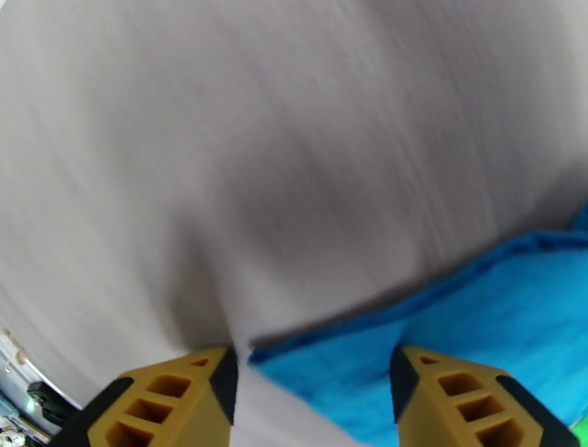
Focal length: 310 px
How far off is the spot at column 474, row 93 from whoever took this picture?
Close to 2.3 inches.

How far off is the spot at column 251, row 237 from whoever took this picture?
Close to 2.9 inches.

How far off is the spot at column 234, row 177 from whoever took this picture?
Close to 2.6 inches.

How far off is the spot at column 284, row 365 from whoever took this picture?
Close to 3.6 inches.

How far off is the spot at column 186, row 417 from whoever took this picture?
Close to 2.0 inches.

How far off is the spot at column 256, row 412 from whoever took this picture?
Close to 4.4 inches.

